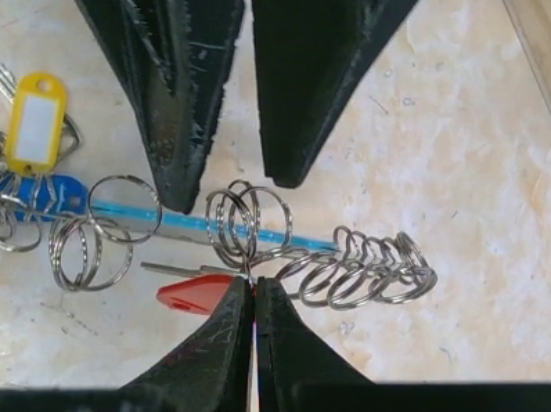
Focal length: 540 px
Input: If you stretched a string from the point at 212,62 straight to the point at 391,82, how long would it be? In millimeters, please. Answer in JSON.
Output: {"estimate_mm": 269}
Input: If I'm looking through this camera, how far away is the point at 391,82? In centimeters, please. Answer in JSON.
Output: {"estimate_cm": 35.2}
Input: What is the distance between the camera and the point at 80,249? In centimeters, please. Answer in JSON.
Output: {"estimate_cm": 26.4}
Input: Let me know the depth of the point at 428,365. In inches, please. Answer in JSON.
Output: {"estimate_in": 15.4}
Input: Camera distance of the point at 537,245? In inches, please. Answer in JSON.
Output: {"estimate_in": 17.5}
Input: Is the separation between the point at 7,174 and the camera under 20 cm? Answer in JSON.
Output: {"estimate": false}
